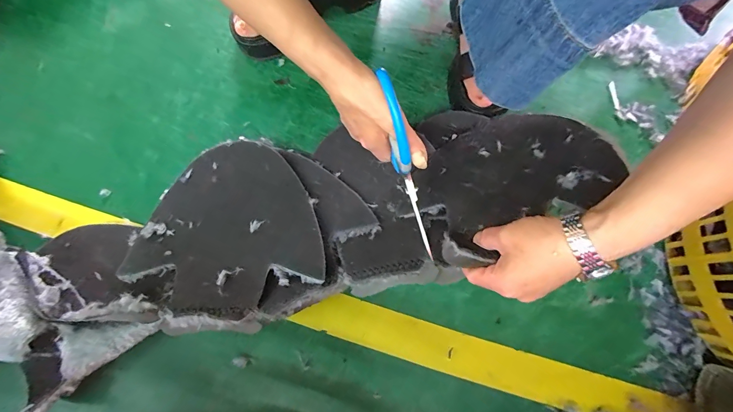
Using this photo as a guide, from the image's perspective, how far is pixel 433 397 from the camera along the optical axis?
1.263 feet

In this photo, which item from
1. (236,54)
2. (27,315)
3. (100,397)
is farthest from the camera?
(236,54)

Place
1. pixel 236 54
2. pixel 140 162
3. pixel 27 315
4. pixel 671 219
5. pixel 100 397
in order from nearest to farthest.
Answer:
pixel 671 219 → pixel 27 315 → pixel 100 397 → pixel 140 162 → pixel 236 54

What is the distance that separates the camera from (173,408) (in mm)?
371

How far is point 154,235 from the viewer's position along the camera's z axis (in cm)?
38.8

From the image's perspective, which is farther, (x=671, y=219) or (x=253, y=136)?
(x=253, y=136)

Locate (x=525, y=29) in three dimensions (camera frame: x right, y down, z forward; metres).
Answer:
(0.092, -0.102, 0.192)

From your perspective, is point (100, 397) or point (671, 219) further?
point (100, 397)

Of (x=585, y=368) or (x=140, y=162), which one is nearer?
(x=585, y=368)

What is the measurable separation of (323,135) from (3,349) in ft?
1.304

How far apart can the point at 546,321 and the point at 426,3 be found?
47.4 cm

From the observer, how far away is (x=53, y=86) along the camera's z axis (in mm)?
461

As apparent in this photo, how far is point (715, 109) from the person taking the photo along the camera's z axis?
0.674 feet

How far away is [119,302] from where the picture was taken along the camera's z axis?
334 millimetres

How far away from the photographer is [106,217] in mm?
411

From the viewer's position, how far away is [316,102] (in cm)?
46.7

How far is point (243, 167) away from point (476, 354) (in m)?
0.358

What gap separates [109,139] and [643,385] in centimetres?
72.4

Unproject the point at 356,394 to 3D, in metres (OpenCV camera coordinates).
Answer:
(-0.012, 0.214, 0.377)

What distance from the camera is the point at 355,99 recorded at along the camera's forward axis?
284mm

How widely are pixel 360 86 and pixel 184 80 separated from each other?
0.322m

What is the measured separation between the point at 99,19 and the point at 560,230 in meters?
0.666

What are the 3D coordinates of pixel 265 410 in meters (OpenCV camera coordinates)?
(-0.112, 0.226, 0.368)
